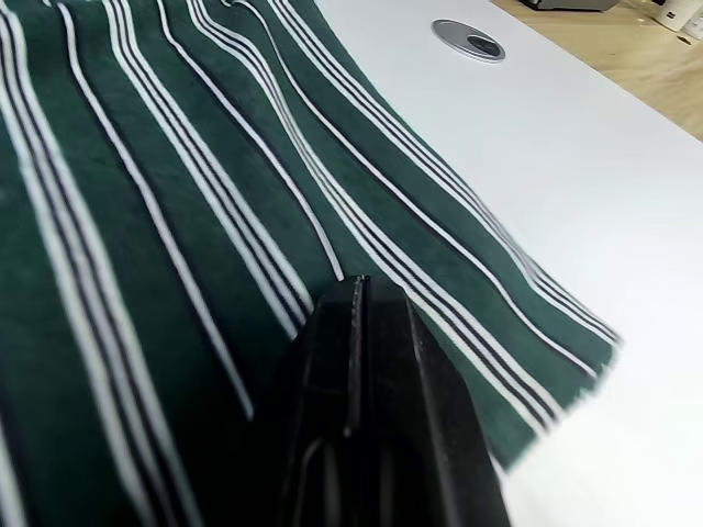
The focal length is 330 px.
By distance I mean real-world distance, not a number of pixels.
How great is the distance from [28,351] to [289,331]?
2.46 inches

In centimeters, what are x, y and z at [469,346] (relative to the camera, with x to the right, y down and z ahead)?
(3.4, 2.0, 9.9)

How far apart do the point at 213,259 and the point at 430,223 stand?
0.074 metres

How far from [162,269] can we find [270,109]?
0.077 meters

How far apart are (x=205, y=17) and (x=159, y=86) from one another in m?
0.055

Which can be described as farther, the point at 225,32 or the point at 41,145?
the point at 225,32

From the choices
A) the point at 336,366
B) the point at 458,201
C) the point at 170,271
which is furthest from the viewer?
the point at 458,201

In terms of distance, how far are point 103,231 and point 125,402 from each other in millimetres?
49

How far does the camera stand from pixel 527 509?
0.278 feet

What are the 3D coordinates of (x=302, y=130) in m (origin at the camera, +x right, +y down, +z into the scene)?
(-0.021, -0.059, 0.133)

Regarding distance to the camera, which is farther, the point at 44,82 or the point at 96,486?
the point at 44,82

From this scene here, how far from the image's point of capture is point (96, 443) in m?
0.077

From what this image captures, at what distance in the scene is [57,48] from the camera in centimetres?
11.8

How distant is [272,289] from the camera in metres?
0.095

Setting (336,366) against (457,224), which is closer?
(336,366)

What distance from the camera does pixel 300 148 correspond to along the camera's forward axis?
12.7 cm

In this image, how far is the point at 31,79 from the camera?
0.367ft

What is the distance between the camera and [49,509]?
0.228ft

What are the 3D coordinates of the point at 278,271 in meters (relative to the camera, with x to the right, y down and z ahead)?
(-0.022, -0.002, 0.097)

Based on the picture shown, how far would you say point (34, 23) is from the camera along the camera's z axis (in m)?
0.116

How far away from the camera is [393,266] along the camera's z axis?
0.109m

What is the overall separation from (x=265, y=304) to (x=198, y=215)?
35 mm

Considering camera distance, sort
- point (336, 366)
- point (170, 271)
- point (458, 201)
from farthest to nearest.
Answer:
1. point (458, 201)
2. point (170, 271)
3. point (336, 366)
